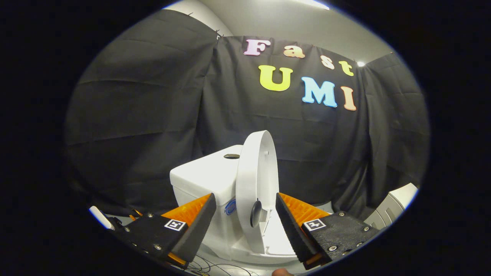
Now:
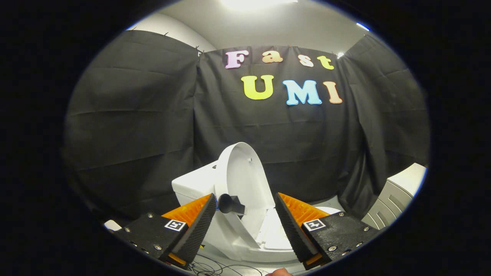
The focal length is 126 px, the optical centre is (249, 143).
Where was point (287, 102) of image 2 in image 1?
[303, 98]
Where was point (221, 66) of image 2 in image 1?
[239, 51]
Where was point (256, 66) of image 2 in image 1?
[276, 57]
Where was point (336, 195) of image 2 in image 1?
[331, 201]
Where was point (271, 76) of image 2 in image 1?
[290, 70]
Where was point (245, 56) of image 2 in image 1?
[267, 46]
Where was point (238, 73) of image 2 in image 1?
[256, 61]
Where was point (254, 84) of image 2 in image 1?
[271, 75]
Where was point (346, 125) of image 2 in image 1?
[355, 133]
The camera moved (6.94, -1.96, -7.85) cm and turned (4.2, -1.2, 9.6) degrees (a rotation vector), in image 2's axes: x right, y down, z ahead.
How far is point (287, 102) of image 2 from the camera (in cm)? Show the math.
In image 1: (303, 98)
Lens distortion: too large to triangulate
Depth by eye ≈ 113.0 cm
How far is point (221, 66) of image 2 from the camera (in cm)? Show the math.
In image 1: (239, 51)
Lens distortion: too large to triangulate
Depth by eye ≈ 118.8 cm
